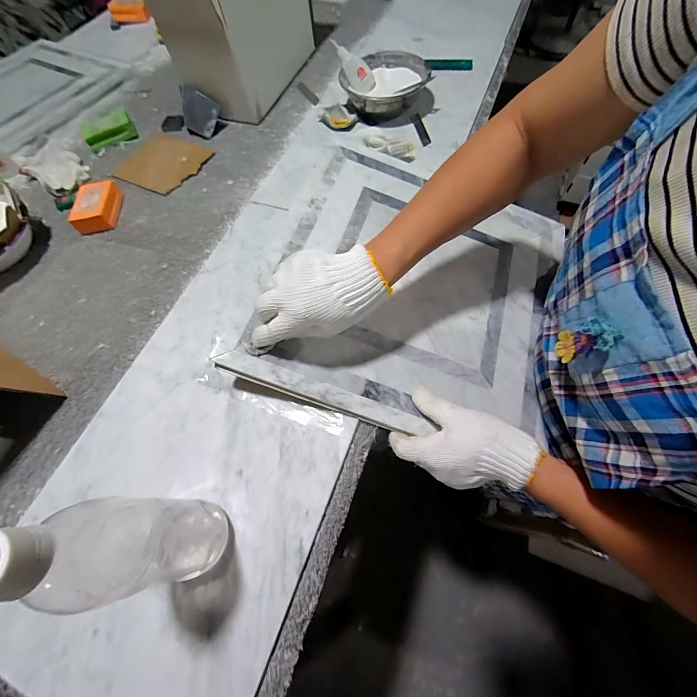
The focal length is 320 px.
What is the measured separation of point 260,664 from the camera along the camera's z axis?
28.1cm

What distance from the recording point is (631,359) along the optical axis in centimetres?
20.4

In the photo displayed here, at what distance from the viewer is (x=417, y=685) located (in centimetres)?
86.6

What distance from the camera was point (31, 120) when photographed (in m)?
0.746

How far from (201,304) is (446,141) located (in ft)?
1.685

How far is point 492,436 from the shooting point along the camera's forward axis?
31.0 centimetres

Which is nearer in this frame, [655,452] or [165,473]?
[655,452]

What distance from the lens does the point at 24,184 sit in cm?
65.1

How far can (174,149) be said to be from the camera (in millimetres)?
650

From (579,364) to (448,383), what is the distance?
0.159m

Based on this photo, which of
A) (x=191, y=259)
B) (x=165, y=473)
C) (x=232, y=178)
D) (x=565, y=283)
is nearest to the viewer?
(x=565, y=283)

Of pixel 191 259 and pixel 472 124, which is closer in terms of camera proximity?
pixel 191 259

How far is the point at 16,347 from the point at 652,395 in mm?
720

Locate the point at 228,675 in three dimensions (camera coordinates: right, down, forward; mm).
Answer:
(-104, 283, 281)

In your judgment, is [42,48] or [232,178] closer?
[232,178]

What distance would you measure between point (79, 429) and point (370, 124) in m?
0.686

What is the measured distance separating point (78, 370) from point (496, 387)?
552mm

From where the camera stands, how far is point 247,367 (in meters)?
0.358

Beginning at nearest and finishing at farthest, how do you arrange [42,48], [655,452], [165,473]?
[655,452], [165,473], [42,48]

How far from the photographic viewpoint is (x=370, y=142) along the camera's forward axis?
515 mm

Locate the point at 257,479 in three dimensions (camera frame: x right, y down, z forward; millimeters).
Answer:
(-98, 140, 349)

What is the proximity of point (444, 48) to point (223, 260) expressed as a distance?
802 millimetres

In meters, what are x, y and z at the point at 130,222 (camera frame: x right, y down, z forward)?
(-0.382, -0.221, 0.569)
